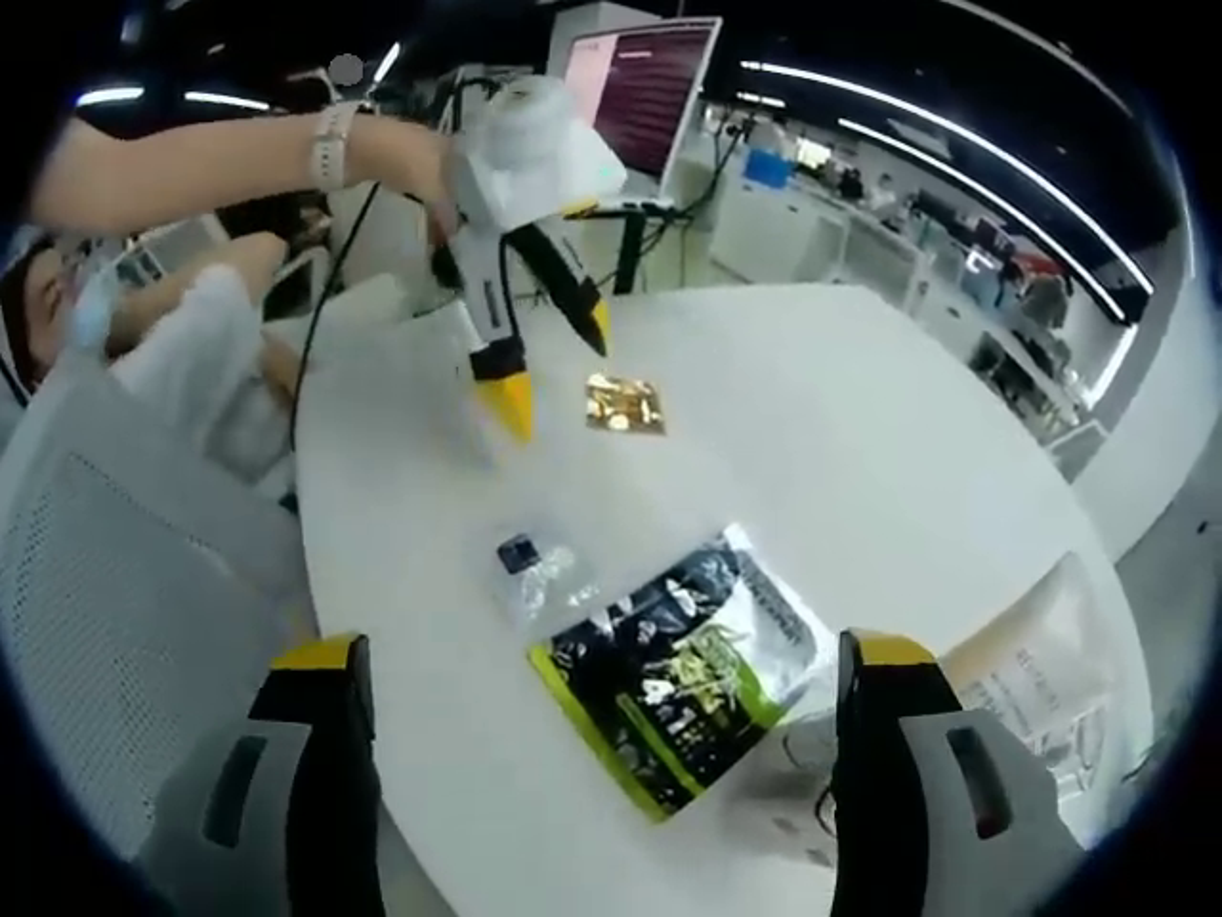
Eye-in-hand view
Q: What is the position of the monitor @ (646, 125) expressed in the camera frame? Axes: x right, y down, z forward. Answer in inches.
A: (1.9, -15.3, 13.7)
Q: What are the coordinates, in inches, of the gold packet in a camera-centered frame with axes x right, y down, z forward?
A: (0.5, -1.8, 13.2)
